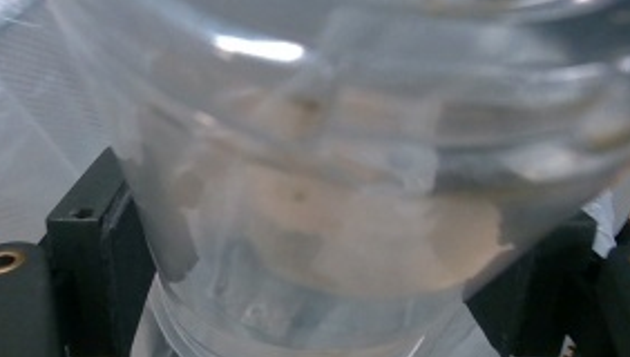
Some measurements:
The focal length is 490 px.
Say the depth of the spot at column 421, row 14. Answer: Depth: 220 millimetres.
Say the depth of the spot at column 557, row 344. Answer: Depth: 86 millimetres.
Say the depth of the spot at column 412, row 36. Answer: Depth: 211 millimetres.
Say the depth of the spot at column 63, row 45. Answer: Depth: 213 millimetres.
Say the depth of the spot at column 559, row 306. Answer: Depth: 84 millimetres.
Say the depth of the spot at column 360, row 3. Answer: Depth: 218 millimetres.
